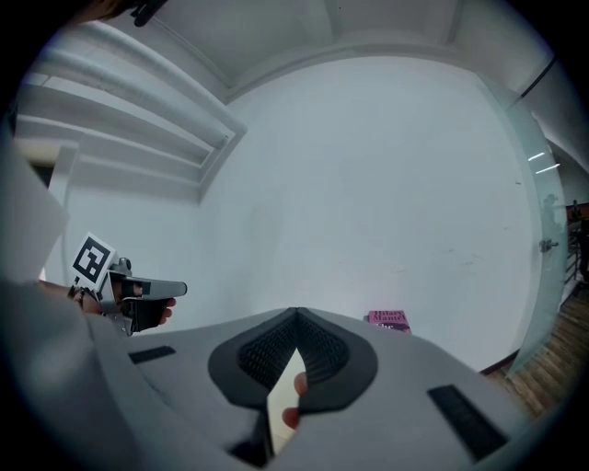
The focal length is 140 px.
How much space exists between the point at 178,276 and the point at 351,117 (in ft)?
4.950

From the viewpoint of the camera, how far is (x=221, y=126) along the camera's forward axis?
821 mm

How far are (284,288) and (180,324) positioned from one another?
0.870 m

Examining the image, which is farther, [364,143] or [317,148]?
[317,148]

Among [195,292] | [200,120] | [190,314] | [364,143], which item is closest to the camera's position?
[364,143]

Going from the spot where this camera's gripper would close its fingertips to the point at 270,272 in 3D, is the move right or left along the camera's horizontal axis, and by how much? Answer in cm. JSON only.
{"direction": "left", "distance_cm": 13.9}

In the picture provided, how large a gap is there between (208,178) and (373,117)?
3.954ft

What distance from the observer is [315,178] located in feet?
2.219

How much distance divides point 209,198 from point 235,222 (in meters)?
0.355

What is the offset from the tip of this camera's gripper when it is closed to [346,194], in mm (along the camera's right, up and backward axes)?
(248, 249, -518)

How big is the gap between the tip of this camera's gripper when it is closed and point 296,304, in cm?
68.9

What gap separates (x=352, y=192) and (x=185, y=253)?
1177 mm

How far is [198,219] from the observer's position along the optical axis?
1.002 metres

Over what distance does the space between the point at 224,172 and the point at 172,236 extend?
1.964 feet

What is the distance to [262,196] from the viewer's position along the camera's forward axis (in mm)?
783

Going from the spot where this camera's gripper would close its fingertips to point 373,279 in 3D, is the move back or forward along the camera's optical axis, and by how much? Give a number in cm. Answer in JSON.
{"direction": "forward", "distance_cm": 47.6}

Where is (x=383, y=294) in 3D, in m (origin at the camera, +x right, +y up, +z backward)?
(0.410, -0.278, -0.562)

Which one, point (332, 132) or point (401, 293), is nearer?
point (401, 293)

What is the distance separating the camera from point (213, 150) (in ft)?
3.138

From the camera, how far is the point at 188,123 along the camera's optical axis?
24.35 inches

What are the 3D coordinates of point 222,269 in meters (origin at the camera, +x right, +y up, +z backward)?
(-0.521, -0.243, -0.904)

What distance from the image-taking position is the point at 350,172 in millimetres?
616

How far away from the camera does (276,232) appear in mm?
751

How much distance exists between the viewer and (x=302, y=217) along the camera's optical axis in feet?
2.299

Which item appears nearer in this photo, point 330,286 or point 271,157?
point 330,286

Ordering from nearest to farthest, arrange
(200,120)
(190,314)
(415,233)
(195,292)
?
(415,233)
(200,120)
(190,314)
(195,292)

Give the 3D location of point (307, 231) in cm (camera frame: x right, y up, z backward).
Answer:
(6.0, 2.2, -69.2)
